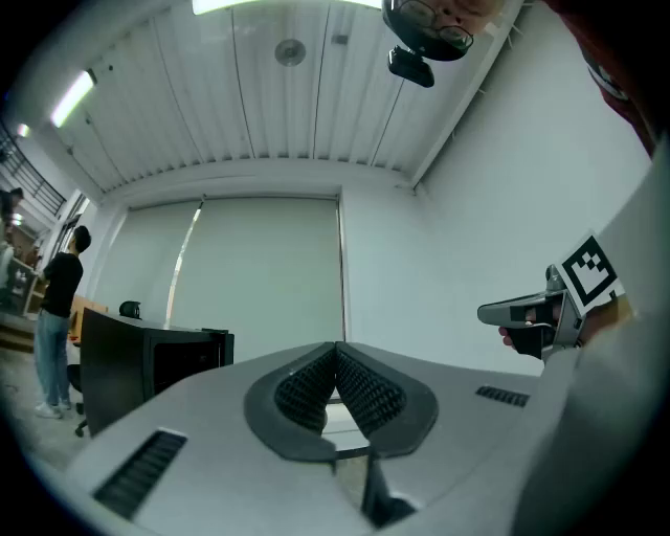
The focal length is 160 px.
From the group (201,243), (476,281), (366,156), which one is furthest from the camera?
(366,156)

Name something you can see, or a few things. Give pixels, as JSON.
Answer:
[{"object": "person", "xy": [52, 313]}]

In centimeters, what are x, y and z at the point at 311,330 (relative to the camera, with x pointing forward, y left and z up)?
(137.0, 21.1, -59.5)

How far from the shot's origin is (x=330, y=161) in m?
1.846

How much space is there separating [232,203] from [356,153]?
1.713m

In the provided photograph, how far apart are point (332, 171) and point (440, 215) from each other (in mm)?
1448

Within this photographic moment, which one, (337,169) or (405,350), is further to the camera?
(337,169)

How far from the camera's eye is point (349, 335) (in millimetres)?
1273

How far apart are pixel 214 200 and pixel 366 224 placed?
6.606ft

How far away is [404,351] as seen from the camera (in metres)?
1.254

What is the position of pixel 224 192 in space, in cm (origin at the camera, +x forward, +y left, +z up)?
(173.3, 145.7, 97.2)

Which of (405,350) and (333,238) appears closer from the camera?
(405,350)

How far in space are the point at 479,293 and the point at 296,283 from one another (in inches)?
70.02

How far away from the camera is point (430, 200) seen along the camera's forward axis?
1807mm

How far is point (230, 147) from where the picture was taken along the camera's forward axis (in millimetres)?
1472

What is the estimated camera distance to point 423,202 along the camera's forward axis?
6.233 ft

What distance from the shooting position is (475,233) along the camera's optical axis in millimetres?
1235

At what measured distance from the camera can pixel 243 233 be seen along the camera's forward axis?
5.306 ft
